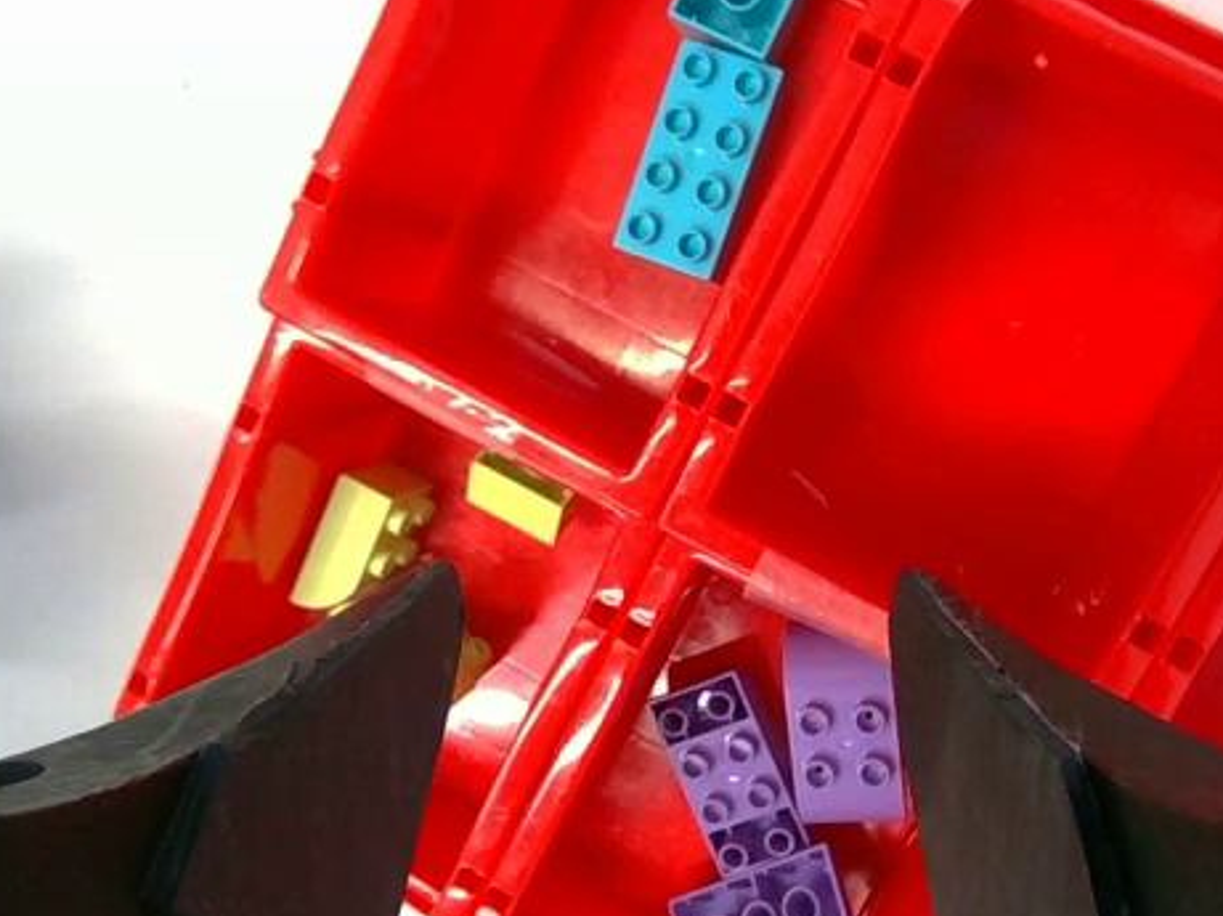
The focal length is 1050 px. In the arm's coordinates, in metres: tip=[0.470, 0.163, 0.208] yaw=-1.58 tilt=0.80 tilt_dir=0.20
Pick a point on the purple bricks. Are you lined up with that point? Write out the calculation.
Purple bricks: pixel (768, 816)
Going straight down, the gripper lands at: (817, 466)
Gap right in the image ≈ -0.013 m
Gap up in the image ≈ -0.111 m
Image right, in the arm's axes = (cos(yaw), sin(yaw)) = (cos(-1.58), sin(-1.58)) = (-0.009, -1.000)
Image up, in the arm's axes = (-sin(yaw), cos(yaw)) = (1.000, -0.009)
Move = gap right * image right + gap up * image up = -0.013 * (-0.009, -1.000) + (-0.111) * (1.000, -0.009) = (-0.111, 0.014) m
Target = tip + move = (0.470, 0.163) + (-0.111, 0.014) = (0.359, 0.177) m
Length of the move = sqrt((-0.111)^2 + 0.014^2) = 0.112 m
Lined up (within 0.02 m)? 0.112 >= 0.02, so no
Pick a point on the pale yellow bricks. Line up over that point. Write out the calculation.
Pale yellow bricks: pixel (372, 532)
Going straight down, the gripper lands at: (817, 466)
Gap right in the image ≈ -0.137 m
Gap up in the image ≈ -0.021 m
Image right, in the arm's axes = (cos(yaw), sin(yaw)) = (cos(-1.58), sin(-1.58)) = (-0.009, -1.000)
Image up, in the arm's axes = (-sin(yaw), cos(yaw)) = (1.000, -0.009)
Move = gap right * image right + gap up * image up = -0.137 * (-0.009, -1.000) + (-0.021) * (1.000, -0.009) = (-0.020, 0.137) m
Target = tip + move = (0.470, 0.163) + (-0.020, 0.137) = (0.450, 0.300) m
Length of the move = sqrt((-0.020)^2 + 0.137^2) = 0.138 m
Lined up already (within 0.02 m)? 0.138 >= 0.02, so no
